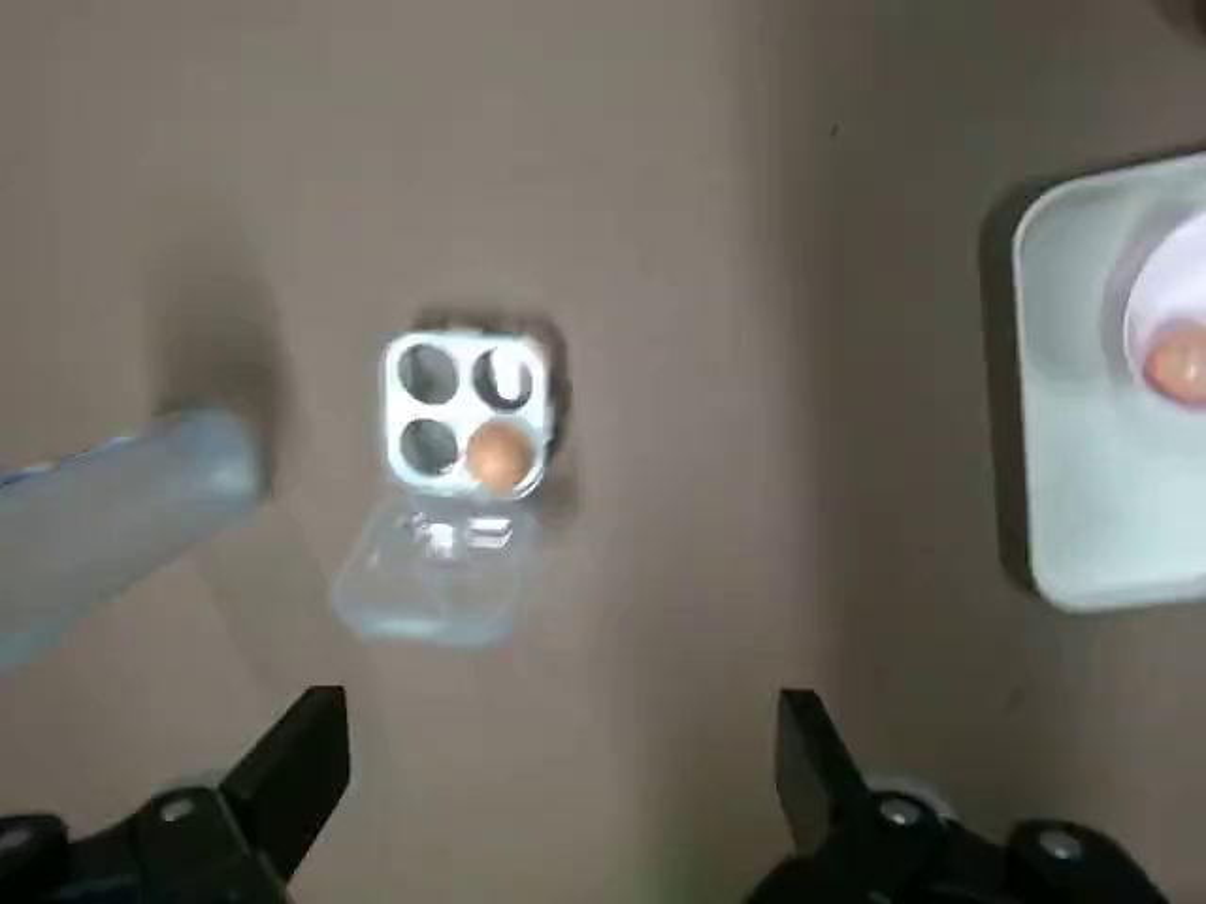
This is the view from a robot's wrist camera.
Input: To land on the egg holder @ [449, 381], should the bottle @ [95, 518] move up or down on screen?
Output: Up
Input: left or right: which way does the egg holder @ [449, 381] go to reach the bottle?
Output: Left
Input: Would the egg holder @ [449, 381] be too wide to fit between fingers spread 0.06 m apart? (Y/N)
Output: Y
